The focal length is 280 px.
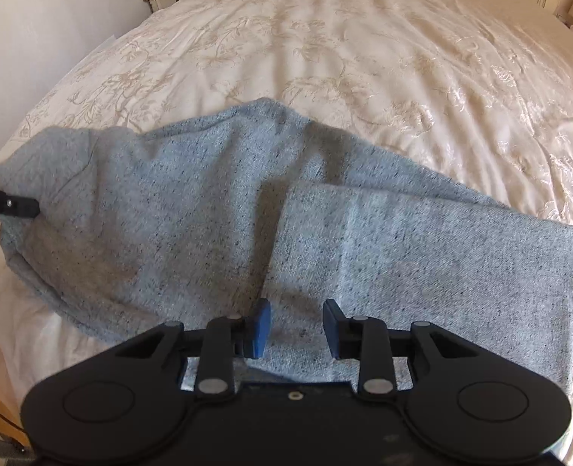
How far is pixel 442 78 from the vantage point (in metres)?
0.26

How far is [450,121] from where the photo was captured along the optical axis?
24.0 centimetres

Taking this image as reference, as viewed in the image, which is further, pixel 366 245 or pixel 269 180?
pixel 269 180

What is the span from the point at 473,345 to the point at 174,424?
0.268 feet

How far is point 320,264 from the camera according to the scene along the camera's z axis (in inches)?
6.00

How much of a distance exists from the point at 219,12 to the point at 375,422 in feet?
2.05

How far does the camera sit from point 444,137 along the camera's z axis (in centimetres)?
23.5

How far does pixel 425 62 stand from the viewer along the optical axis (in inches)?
10.97

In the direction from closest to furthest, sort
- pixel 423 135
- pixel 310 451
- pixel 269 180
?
pixel 310 451
pixel 269 180
pixel 423 135

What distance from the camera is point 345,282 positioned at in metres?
0.15

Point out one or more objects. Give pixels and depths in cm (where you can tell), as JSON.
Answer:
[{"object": "cream embroidered bedspread", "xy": [404, 65], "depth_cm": 28.5}, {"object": "speckled grey knit pants", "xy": [215, 215]}]

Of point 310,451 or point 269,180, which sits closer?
point 310,451

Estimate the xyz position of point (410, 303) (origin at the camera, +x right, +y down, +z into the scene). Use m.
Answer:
(0.073, 0.042, 0.150)

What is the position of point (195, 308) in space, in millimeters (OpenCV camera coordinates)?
(-57, 47, 163)

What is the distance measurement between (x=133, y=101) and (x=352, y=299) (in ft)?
1.17

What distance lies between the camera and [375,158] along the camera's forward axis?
0.639 feet

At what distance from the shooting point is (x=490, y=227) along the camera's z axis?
6.39 inches

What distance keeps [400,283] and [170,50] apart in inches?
18.68
